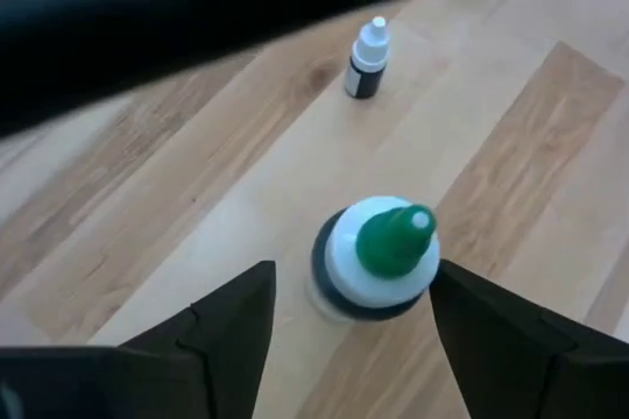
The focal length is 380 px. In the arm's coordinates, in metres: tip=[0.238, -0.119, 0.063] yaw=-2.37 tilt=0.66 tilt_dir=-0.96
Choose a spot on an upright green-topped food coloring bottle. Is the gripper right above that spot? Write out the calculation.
Upright green-topped food coloring bottle: pixel (380, 258)
Going straight down, the gripper lands at: (356, 279)
Offset right in the image ≈ 0.000 m
Offset up in the image ≈ 0.001 m
Image right, in the arm's axes = (cos(yaw), sin(yaw)) = (cos(-2.37), sin(-2.37)) = (-0.717, -0.697)
Image up, in the arm's axes = (-sin(yaw), cos(yaw)) = (0.697, -0.717)
Move = offset right × image right + offset up × image up = 0.000 × (-0.717, -0.697) + 0.001 × (0.697, -0.717) = (0.001, -0.001) m
New position = tip + move = (0.238, -0.119) + (0.001, -0.001) = (0.239, -0.120) m
Length of the move = √(0.001² + (-0.001)²) = 0.001 m
Lined up (within 0.02 m)? 0.001 < 0.02, so yes
